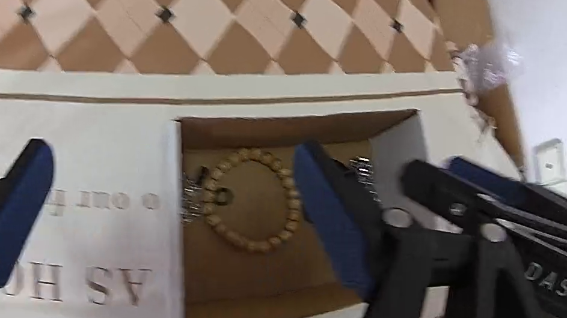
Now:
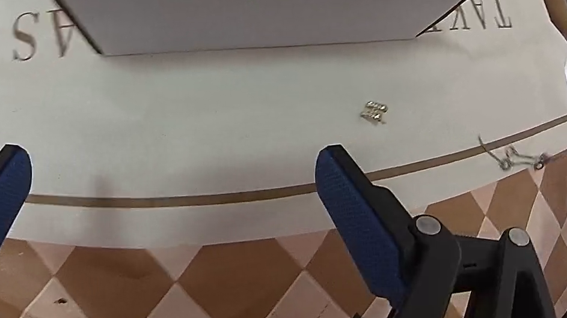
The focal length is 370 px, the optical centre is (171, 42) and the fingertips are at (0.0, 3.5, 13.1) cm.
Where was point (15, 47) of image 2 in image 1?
[90, 293]
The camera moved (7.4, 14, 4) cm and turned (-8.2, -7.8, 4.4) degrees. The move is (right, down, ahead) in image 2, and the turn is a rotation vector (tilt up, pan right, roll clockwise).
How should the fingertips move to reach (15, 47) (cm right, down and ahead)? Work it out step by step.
In image 1: (90, 293)
Lens distortion: too large to triangulate
Depth ≈ 19.1 cm
Right of the camera ≈ -8.6 cm
Down from the camera ≈ 0.3 cm
From the fingertips = (right, down, depth) - fingertips = (-8.6, 0.3, 19.1) - (0.0, 3.5, 13.1) = (-8.6, -3.2, 6.0) cm
If I closed now, would that point be between the fingertips? no
